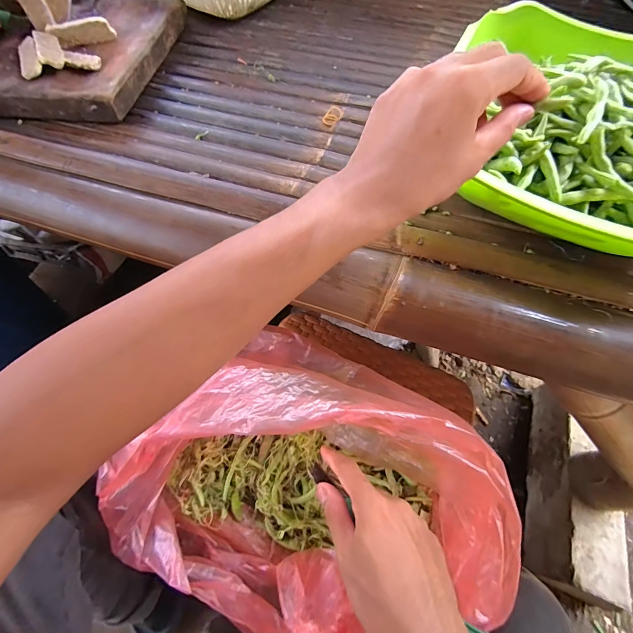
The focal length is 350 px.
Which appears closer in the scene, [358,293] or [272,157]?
[358,293]

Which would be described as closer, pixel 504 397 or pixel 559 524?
pixel 559 524

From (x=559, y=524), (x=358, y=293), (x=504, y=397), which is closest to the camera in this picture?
(x=358, y=293)

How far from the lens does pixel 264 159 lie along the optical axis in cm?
40.3

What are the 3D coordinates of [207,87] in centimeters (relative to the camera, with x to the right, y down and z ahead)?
(-15.8, -33.3, 47.0)

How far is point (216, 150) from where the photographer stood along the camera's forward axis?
15.98 inches

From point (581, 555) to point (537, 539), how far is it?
10.5cm

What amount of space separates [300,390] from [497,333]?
18.2 centimetres

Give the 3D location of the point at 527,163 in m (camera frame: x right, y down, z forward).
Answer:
(0.181, -0.133, 0.294)

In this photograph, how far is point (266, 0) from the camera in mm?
542

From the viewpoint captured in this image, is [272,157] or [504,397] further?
[504,397]

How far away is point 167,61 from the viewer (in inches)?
19.31

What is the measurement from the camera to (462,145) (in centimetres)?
19.2

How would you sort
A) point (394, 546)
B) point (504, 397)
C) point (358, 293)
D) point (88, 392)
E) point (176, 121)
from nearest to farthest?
point (88, 392) → point (394, 546) → point (358, 293) → point (176, 121) → point (504, 397)

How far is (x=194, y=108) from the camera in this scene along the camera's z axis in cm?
44.5

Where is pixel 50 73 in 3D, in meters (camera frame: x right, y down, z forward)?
(-0.351, -0.322, 0.420)

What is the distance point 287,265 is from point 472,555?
0.286 m

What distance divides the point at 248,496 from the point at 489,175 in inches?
14.83

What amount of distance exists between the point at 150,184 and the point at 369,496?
1.208 ft

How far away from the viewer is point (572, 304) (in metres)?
0.320

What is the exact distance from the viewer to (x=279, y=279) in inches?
7.34

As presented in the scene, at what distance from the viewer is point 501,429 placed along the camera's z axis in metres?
0.922

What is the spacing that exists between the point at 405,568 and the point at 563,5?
3.015ft
